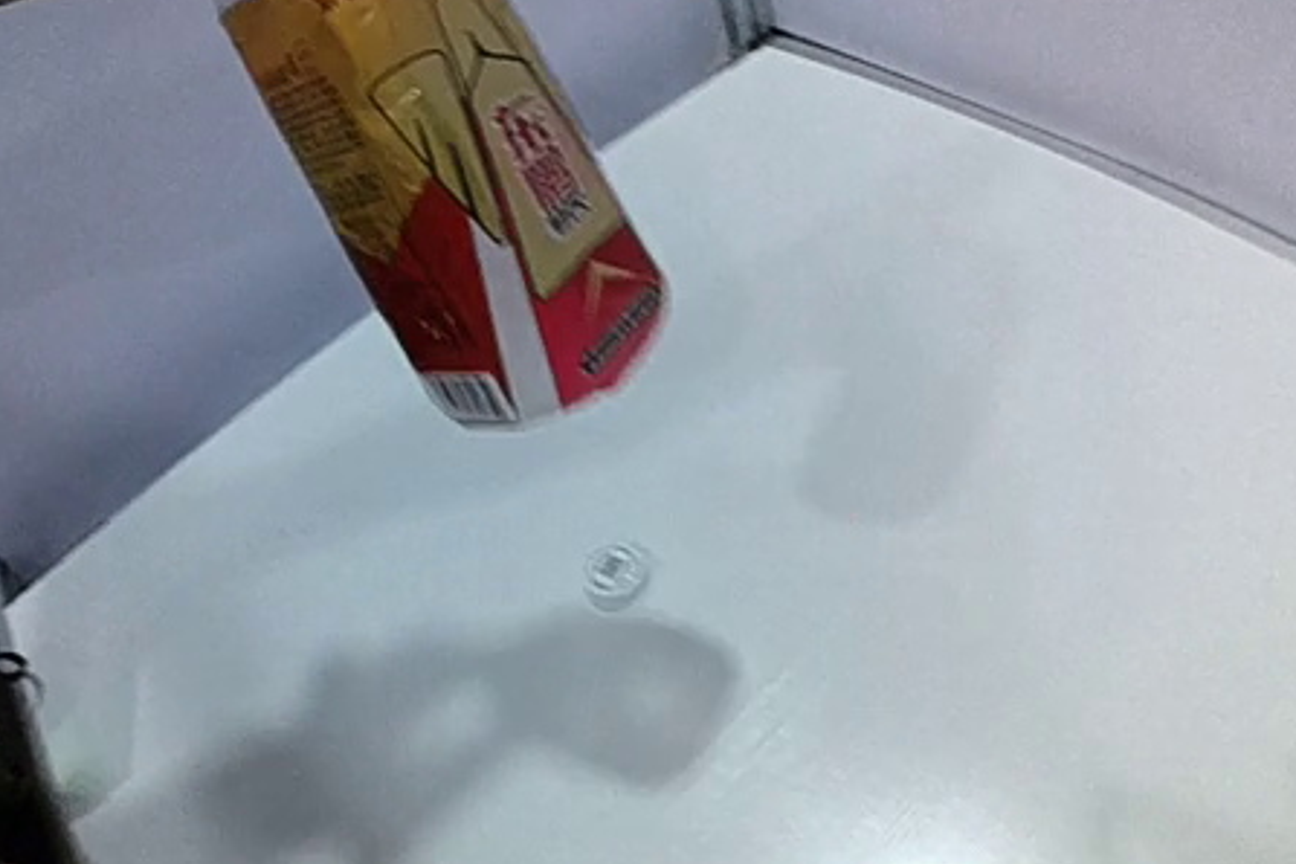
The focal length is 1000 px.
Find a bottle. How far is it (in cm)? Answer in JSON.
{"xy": [413, 97], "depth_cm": 23.8}
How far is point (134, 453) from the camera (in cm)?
70.1
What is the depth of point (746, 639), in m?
0.431
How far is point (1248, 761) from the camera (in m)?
0.312
